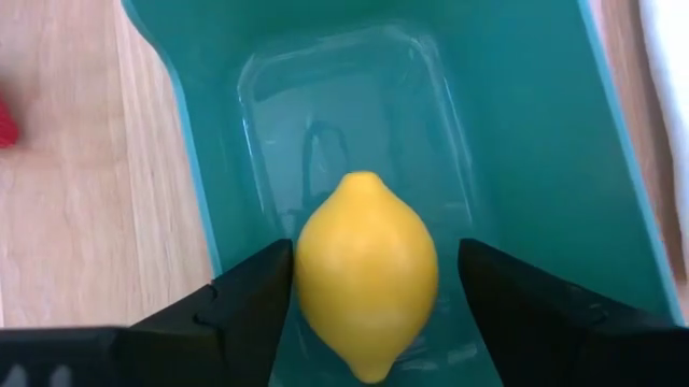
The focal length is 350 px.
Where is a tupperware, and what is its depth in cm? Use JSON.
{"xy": [517, 128], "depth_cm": 10.8}
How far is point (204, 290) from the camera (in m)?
0.072
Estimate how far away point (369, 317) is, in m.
0.089
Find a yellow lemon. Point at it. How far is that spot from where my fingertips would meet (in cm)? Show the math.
Where the fingertips would meet: pixel (379, 257), depth ≈ 11.0 cm
Yellow lemon: pixel (366, 273), depth ≈ 8.9 cm
Ahead = object depth - fingertip depth = 8.9 - 11.0 = -2.1 cm
Right of the fingertips ≈ -0.5 cm
Down from the fingertips ≈ 0.1 cm
Total distance = √(ahead² + right² + down²) = √((-2.1)² + (-0.5)² + 0.1²) = 2.2 cm
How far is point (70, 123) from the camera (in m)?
0.130
